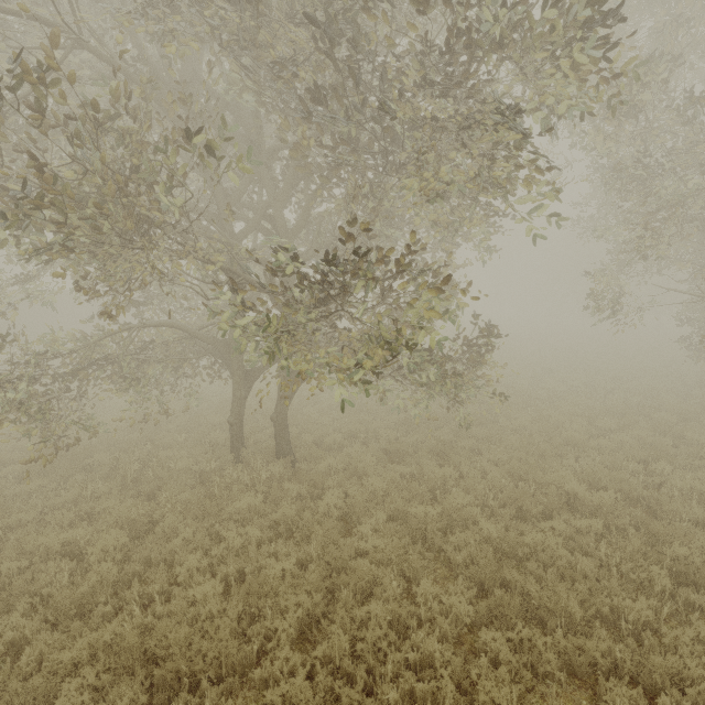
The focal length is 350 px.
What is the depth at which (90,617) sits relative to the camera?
5648mm

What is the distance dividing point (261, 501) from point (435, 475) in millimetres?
4120

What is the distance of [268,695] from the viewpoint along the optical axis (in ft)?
13.4

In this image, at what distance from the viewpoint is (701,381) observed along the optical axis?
15.6 m

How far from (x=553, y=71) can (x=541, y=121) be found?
53 cm

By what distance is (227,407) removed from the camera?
574 inches

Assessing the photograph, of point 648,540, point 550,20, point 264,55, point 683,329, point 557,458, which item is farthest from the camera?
point 683,329

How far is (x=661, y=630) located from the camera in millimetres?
4785

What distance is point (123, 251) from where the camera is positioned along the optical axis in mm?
5516

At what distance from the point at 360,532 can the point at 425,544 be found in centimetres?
130

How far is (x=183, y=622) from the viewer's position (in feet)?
17.2

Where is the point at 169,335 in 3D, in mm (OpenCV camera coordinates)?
(-5646, -526, 10852)

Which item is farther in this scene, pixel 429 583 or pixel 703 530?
pixel 703 530

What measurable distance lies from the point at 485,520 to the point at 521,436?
15.8 feet

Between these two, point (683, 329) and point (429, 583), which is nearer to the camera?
point (429, 583)

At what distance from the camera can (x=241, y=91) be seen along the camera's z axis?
7176mm

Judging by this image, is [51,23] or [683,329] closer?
[51,23]

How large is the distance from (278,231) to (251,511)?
22.7 ft

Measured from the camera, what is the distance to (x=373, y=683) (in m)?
4.35

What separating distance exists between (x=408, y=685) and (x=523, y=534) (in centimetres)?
385

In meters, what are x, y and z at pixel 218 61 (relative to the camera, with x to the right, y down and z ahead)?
(-2.41, -5.25, 6.36)

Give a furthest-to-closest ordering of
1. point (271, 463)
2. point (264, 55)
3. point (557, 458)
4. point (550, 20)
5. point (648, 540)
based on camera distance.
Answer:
point (557, 458)
point (271, 463)
point (648, 540)
point (264, 55)
point (550, 20)

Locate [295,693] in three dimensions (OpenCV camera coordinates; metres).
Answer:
(-0.70, 4.20, 4.35)
